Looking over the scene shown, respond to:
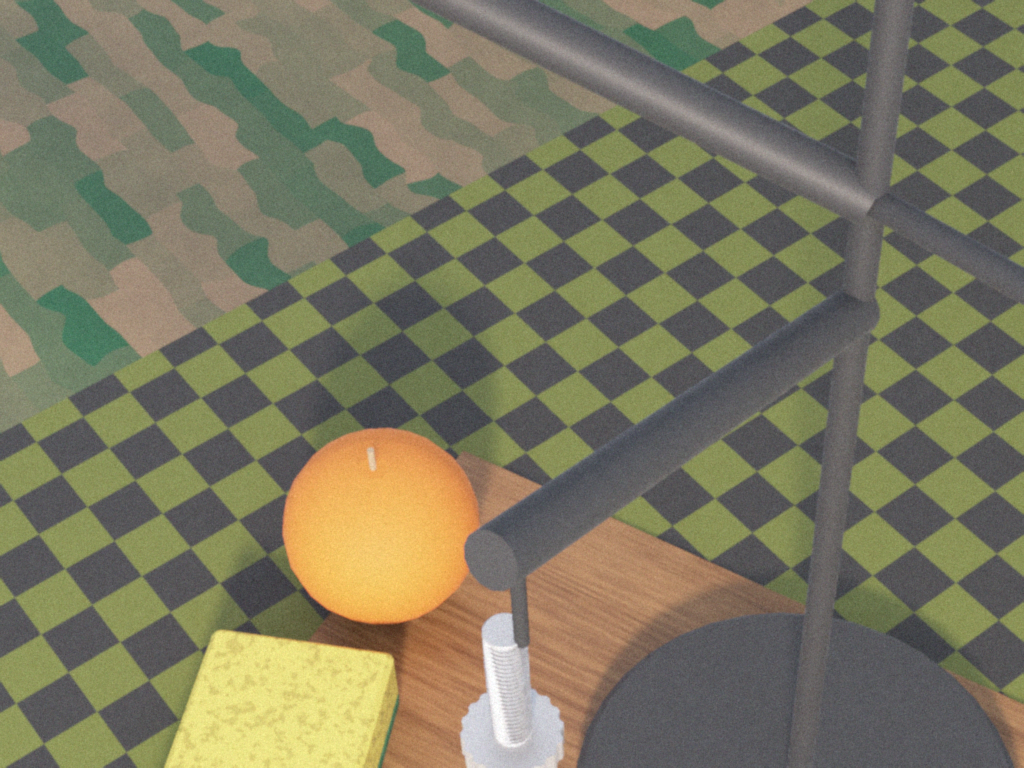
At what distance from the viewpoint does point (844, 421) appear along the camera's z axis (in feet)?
1.768

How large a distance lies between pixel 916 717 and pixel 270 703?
0.232m

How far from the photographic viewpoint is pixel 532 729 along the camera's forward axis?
0.456m

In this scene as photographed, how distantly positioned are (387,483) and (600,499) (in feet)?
1.039

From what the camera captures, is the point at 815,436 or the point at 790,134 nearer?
the point at 790,134

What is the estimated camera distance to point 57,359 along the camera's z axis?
1.799 m

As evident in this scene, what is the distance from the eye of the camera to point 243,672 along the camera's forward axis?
715 millimetres

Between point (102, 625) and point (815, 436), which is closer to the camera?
point (102, 625)

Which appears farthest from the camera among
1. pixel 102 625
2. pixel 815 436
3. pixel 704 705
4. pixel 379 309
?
pixel 379 309

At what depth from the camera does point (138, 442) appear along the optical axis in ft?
2.735

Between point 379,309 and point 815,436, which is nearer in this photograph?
point 815,436

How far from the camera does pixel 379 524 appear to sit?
0.716m

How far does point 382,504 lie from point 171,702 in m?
0.115

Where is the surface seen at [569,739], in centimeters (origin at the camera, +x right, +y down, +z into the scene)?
(2.1, 13.1, 72.5)

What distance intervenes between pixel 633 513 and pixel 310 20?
56.01 inches

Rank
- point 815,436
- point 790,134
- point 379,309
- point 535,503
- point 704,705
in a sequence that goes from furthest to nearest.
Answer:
point 379,309 > point 815,436 > point 704,705 > point 790,134 > point 535,503

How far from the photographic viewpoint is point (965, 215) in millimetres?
905

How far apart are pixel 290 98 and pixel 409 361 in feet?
4.018

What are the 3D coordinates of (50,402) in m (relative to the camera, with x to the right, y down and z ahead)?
(-0.413, 0.017, 1.764)

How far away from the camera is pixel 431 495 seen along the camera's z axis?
724 millimetres

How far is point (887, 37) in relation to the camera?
0.442 meters

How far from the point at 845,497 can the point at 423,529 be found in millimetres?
202

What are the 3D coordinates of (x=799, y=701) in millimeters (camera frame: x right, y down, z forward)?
(94, 104, 644)
